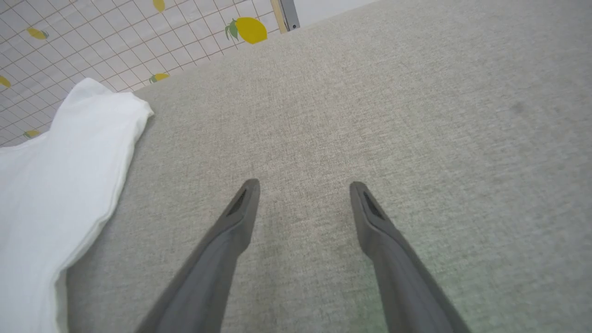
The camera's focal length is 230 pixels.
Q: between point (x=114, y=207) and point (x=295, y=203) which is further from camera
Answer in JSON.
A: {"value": "point (x=114, y=207)"}
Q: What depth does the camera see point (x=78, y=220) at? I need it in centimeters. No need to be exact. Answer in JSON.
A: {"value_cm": 14}
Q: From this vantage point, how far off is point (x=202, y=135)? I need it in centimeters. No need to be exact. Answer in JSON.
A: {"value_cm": 16}
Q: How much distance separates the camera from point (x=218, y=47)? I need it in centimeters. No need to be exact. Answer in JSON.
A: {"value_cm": 68}
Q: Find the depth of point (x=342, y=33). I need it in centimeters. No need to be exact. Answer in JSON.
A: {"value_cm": 21}
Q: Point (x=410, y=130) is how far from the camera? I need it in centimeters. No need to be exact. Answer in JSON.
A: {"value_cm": 12}
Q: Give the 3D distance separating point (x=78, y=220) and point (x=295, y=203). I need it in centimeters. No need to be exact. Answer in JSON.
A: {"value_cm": 14}
